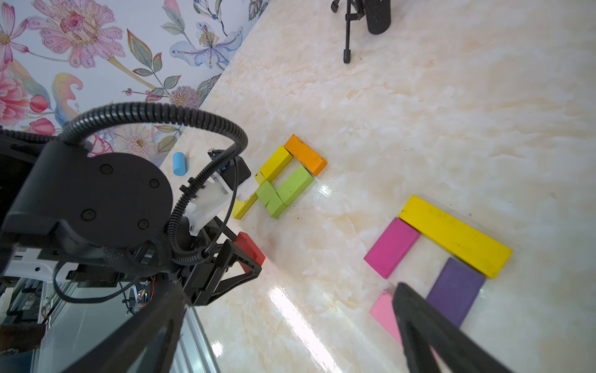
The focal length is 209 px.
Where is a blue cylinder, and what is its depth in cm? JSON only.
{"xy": [179, 163], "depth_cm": 54.7}
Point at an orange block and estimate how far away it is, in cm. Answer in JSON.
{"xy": [305, 154], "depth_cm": 35.0}
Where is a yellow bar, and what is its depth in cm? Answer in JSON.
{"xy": [454, 235], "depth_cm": 21.0}
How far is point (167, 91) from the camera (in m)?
0.634
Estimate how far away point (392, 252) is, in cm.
23.3
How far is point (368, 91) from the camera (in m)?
0.351
